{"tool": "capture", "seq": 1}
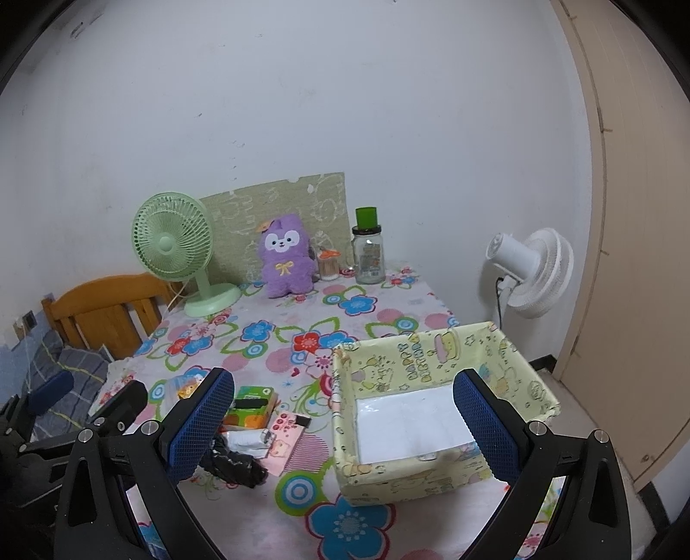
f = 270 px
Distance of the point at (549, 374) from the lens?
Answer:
From where the picture was taken, the point at (549, 374) is about 43.1 inches away.
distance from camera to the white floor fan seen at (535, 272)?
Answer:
From where the picture was taken, the white floor fan seen at (535, 272) is about 24.4 inches away.
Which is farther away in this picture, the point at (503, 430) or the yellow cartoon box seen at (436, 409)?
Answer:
Between the point at (503, 430) and the yellow cartoon box seen at (436, 409), the more distant from the lens is the yellow cartoon box seen at (436, 409).
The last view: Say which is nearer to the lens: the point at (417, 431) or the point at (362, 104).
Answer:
Of the point at (417, 431) and the point at (362, 104), nearest the camera position is the point at (417, 431).
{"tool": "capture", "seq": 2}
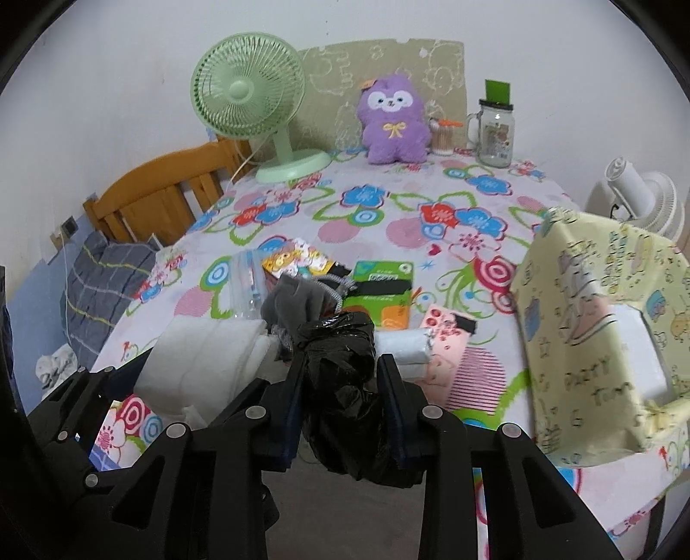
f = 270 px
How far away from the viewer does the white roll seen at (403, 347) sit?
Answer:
The white roll seen at (403, 347) appears at a camera distance of 6.4 inches.
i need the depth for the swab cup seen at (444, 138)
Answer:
From the viewpoint of this photo, the swab cup seen at (444, 138) is 18.4 inches away.
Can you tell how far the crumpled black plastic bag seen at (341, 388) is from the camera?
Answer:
From where the picture was taken, the crumpled black plastic bag seen at (341, 388) is about 4.1 inches away.
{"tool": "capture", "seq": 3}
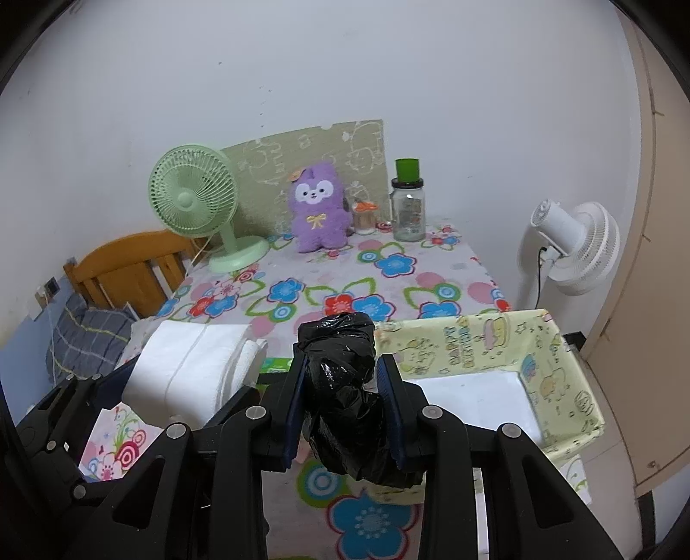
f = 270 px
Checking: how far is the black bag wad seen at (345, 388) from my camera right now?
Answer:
The distance from the camera to the black bag wad seen at (345, 388) is 4.1 inches.
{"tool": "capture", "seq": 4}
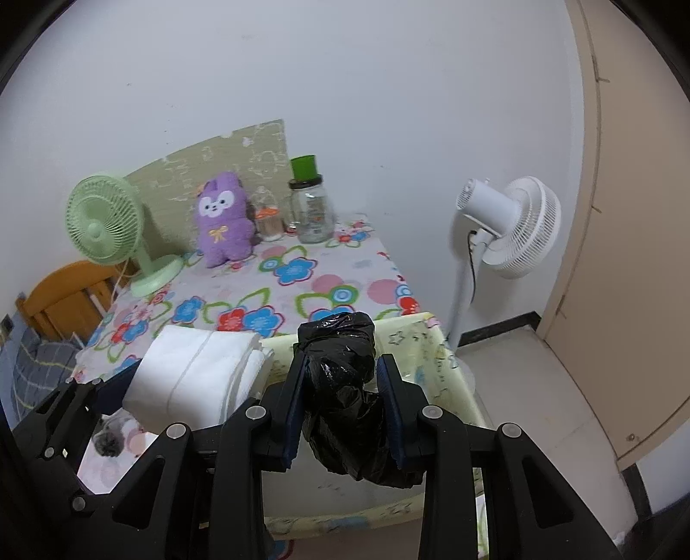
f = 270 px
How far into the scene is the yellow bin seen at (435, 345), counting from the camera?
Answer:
In camera coordinates, the yellow bin seen at (435, 345) has a depth of 8.2 inches.
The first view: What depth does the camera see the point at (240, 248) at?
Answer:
The point at (240, 248) is at a depth of 29.2 inches.
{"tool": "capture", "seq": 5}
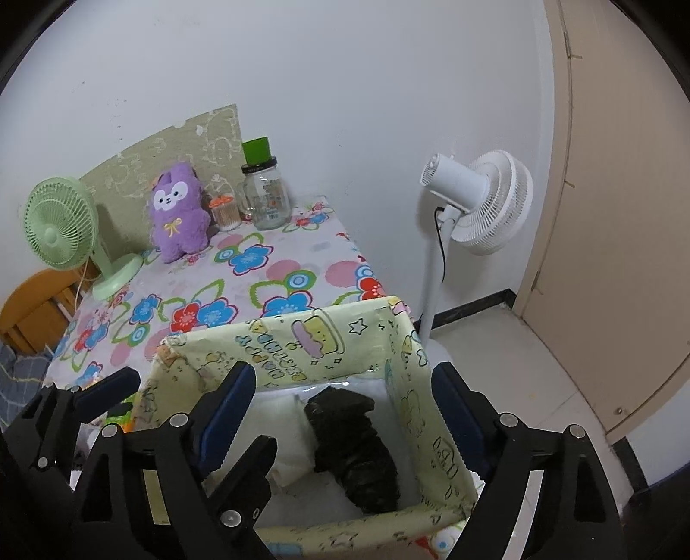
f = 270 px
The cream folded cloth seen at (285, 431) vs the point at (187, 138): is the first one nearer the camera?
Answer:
Yes
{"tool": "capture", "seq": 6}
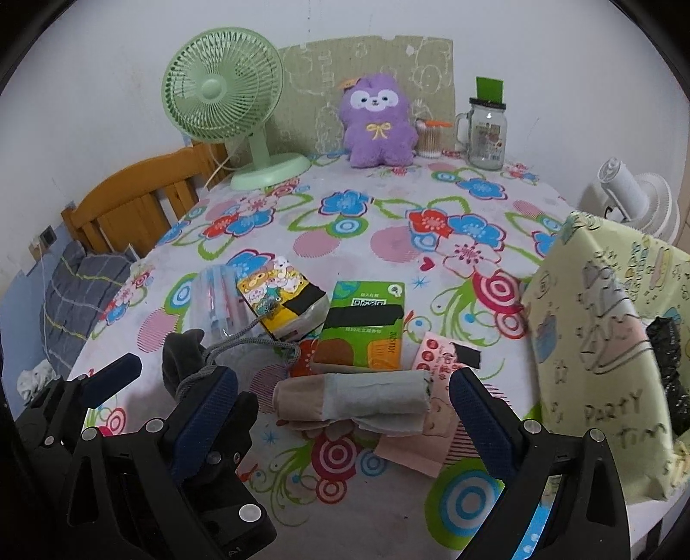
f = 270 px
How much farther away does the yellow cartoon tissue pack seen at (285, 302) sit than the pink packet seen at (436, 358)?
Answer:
Seen from the camera, the yellow cartoon tissue pack seen at (285, 302) lies further off than the pink packet seen at (436, 358) by about 1.3 inches.
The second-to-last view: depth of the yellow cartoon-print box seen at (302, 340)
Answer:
Seen from the camera, the yellow cartoon-print box seen at (302, 340) lies at a depth of 7.8 inches.
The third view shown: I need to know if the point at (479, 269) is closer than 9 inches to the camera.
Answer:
No
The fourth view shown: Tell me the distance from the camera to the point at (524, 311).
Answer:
The z-distance from the camera to the point at (524, 311) is 43.4 inches.
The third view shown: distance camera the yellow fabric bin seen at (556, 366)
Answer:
The yellow fabric bin seen at (556, 366) has a depth from the camera of 7.6 inches.
